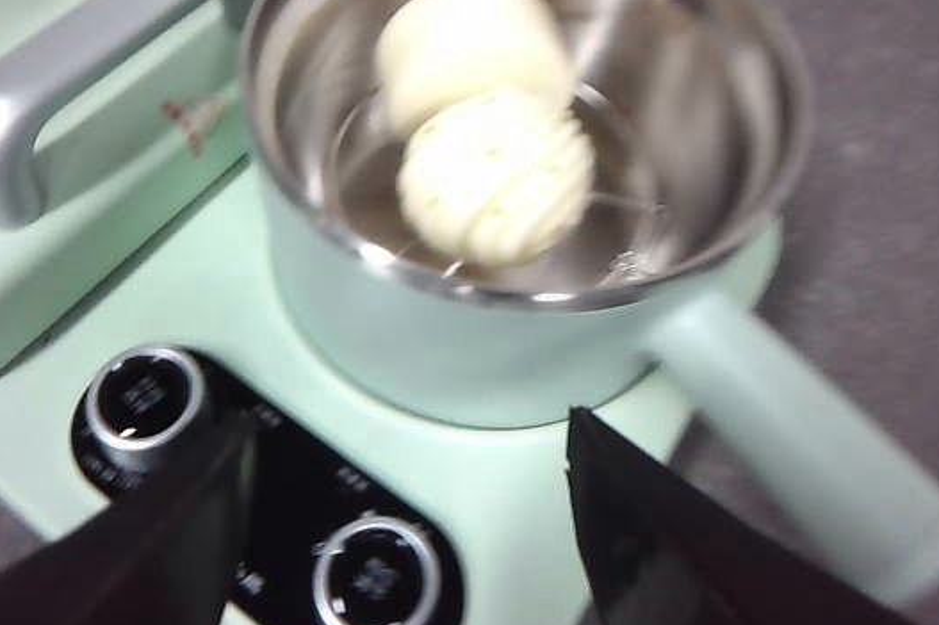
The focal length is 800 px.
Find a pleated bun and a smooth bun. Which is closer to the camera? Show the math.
Pleated bun: pixel (498, 173), depth ~ 22.3 cm
Smooth bun: pixel (467, 41), depth ~ 24.8 cm
Compare the depths: 22.3 < 24.8
Closer: pleated bun
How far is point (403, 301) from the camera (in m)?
0.198
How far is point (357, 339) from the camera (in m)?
0.231
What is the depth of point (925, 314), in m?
0.351
